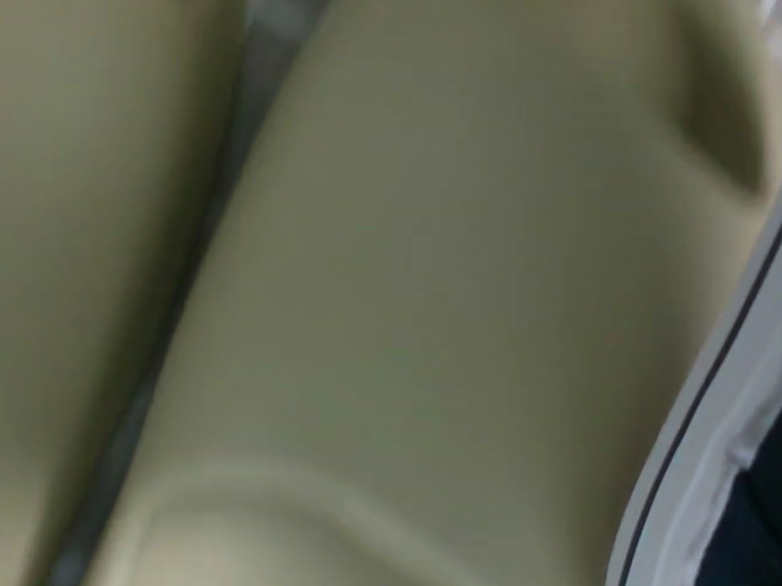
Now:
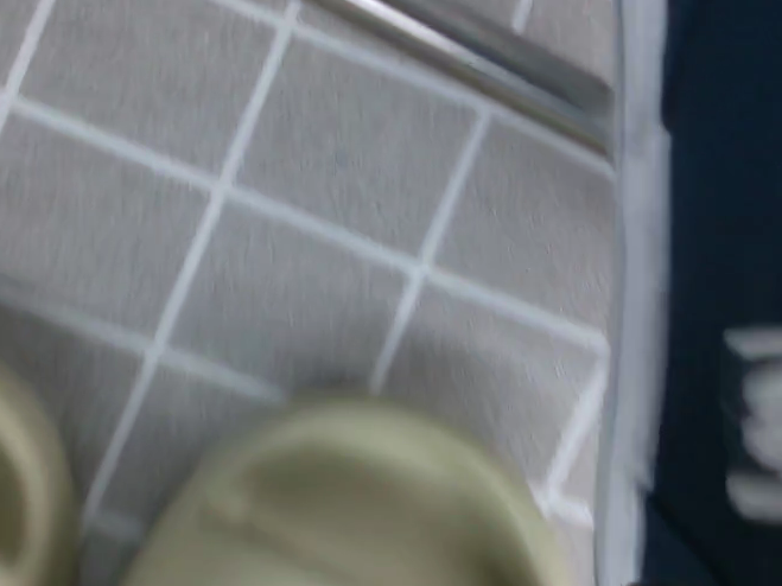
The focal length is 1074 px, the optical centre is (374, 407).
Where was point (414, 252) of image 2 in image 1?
out of view
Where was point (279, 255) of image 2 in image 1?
out of view
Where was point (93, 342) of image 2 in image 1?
out of view
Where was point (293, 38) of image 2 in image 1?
out of view
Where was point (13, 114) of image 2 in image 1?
out of view
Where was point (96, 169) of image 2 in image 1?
out of view
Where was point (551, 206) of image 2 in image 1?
out of view
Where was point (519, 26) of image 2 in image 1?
out of view
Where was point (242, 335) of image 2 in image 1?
out of view
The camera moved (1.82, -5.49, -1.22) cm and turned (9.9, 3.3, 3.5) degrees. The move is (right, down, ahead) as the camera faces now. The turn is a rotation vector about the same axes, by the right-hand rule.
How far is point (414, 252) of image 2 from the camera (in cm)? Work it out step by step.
Same point in image 1: out of view, so can't triangulate
Estimated depth ≈ 25.0 cm
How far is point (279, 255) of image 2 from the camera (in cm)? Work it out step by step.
Same point in image 1: out of view, so can't triangulate
Estimated depth ≈ 24.6 cm
